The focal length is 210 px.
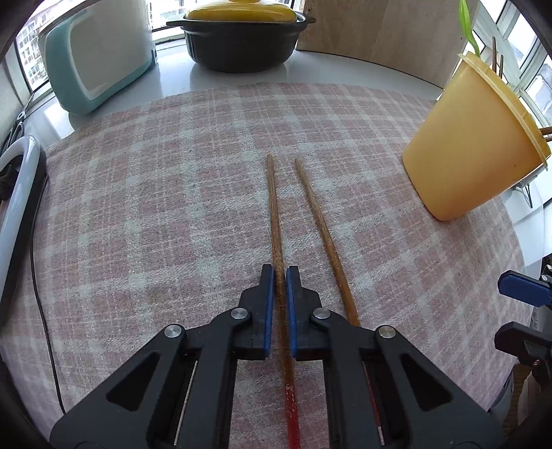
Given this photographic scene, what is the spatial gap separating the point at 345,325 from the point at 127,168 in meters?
0.184

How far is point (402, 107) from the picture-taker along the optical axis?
257 mm

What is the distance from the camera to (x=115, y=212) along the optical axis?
0.124m

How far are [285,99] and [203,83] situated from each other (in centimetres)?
10.0

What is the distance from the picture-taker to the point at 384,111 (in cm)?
23.5

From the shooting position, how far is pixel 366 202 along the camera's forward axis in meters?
0.162

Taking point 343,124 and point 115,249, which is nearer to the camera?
point 115,249

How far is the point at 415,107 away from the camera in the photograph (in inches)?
10.71

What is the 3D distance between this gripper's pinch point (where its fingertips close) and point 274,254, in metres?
0.012

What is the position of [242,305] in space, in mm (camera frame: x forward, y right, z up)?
(87, -15, -38)

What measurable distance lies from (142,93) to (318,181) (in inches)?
9.05

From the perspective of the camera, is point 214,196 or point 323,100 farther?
point 323,100

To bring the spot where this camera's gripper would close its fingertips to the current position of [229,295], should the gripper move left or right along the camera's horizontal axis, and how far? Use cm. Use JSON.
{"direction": "left", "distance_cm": 2.8}

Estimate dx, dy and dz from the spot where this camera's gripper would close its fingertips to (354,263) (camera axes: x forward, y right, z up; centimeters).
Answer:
(0.9, 5.4, 0.4)

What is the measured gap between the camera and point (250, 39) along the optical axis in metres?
0.168

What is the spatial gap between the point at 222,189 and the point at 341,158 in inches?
4.15

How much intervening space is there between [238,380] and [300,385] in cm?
3.8

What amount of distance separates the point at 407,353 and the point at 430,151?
17.2cm

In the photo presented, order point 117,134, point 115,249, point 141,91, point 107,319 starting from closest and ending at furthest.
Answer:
point 107,319, point 115,249, point 117,134, point 141,91

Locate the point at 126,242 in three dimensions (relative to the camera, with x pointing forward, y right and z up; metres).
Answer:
(0.118, -0.103, -0.017)

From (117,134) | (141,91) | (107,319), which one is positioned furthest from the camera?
(141,91)

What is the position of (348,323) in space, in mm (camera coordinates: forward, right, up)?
(73, 28, -41)

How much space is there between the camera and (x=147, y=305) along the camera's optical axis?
4.14 inches

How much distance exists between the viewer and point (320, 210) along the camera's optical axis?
0.147 meters

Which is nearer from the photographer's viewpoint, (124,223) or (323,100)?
(124,223)

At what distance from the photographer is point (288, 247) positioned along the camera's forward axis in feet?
0.447

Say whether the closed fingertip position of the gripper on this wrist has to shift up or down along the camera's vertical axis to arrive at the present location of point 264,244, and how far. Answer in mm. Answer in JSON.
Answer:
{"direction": "up", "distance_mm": 18}
